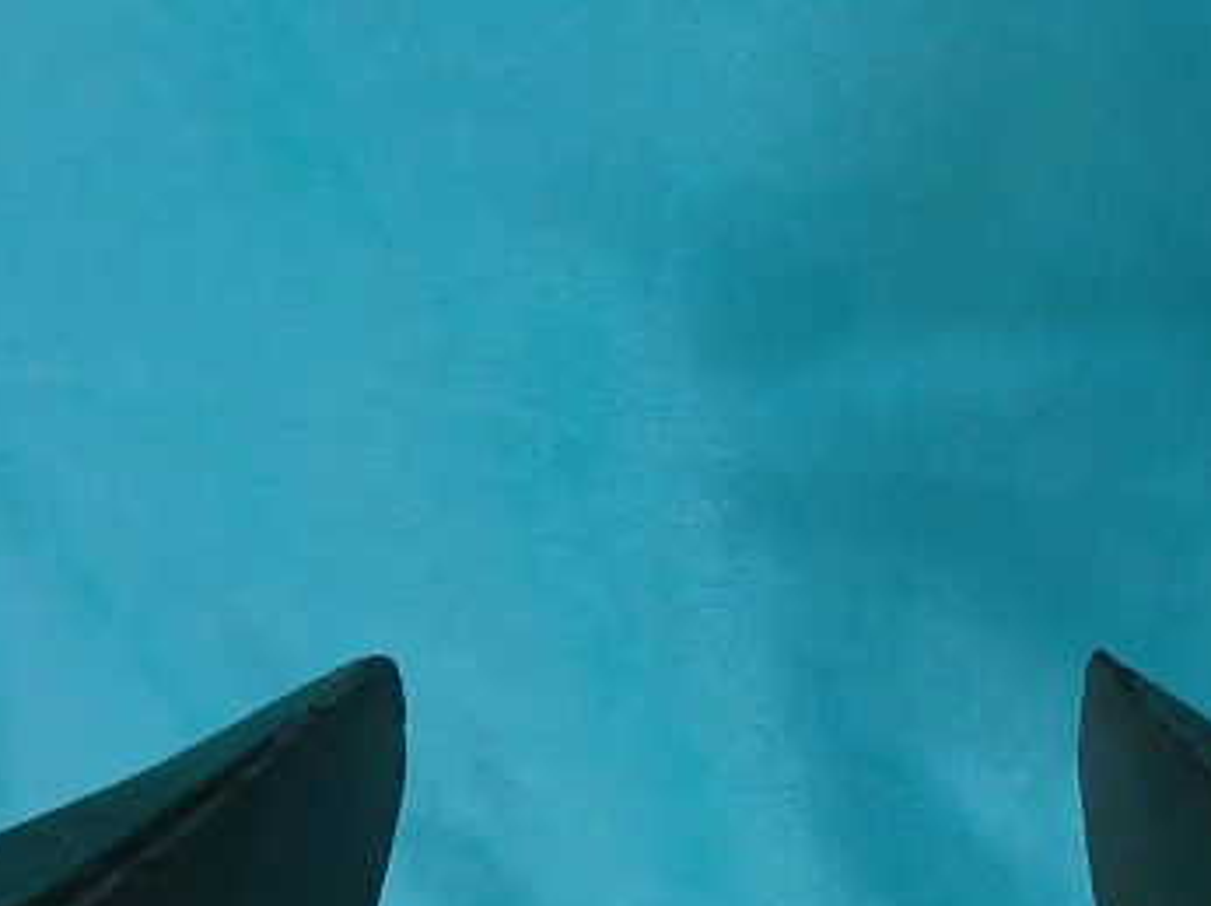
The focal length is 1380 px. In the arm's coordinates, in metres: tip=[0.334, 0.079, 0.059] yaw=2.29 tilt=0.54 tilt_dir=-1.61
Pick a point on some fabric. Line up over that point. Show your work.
Fabric: pixel (729, 229)
Where the gripper would land: (890, 495)
Offset right in the image: about -0.023 m
Offset up in the image: about 0.035 m
Image right, in the arm's axes = (cos(yaw), sin(yaw)) = (cos(2.29), sin(2.29)) = (-0.659, 0.752)
Image up, in the arm's axes = (-sin(yaw), cos(yaw)) = (-0.752, -0.659)
Move = offset right * image right + offset up * image up = -0.023 * (-0.659, 0.752) + 0.035 * (-0.752, -0.659) = (-0.011, -0.040) m
New position = tip + move = (0.334, 0.079) + (-0.011, -0.040) = (0.323, 0.039) m
Length of the move = sqrt((-0.011)^2 + (-0.040)^2) = 0.041 m
Lined up before moving (within 0.02 m)? 0.041 >= 0.02, so no
